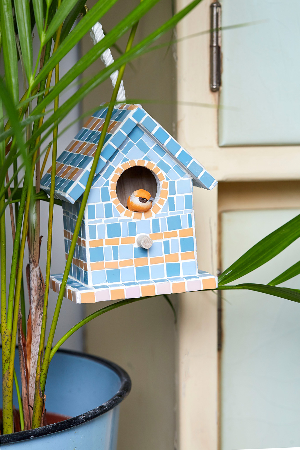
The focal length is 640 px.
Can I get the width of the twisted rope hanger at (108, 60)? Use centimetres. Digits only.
0.9

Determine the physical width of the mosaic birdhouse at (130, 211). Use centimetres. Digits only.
14.3

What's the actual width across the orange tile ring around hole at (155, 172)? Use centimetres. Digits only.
5.7

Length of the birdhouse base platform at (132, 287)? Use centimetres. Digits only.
14.9

